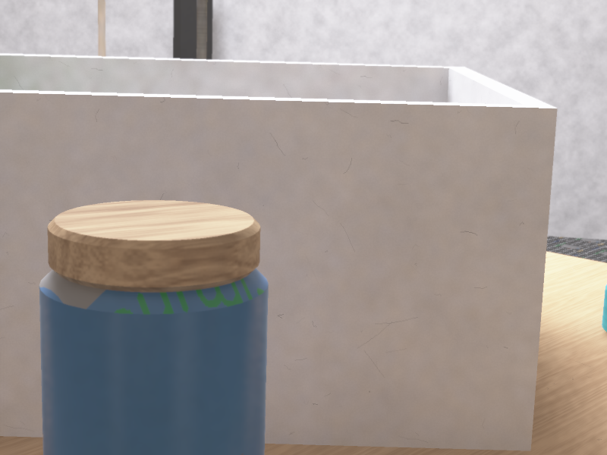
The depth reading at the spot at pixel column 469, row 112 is 50 cm.
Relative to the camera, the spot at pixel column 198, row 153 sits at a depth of 51 cm.
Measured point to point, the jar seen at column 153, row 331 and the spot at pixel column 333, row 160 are 22 cm apart.
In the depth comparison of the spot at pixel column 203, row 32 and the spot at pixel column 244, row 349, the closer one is the spot at pixel column 244, row 349.
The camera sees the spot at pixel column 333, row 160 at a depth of 51 cm.
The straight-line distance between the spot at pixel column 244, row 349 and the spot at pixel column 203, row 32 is 71 cm.
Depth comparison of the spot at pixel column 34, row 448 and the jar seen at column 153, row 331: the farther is the spot at pixel column 34, row 448.
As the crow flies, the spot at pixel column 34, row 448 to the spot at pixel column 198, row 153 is 16 cm.
